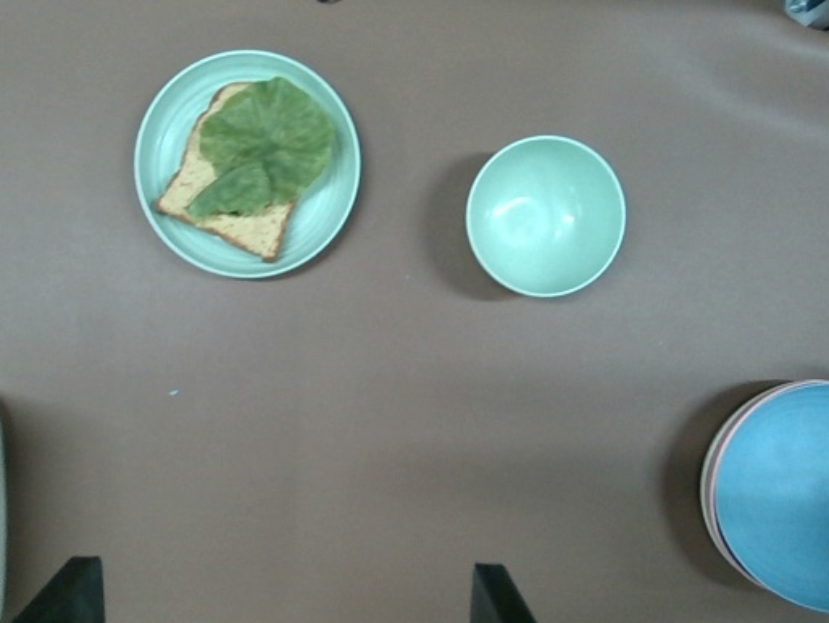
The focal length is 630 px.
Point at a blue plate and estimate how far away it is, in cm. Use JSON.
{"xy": [776, 497], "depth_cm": 56.9}
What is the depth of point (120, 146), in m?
0.57
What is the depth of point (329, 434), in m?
0.59
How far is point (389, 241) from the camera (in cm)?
57.7
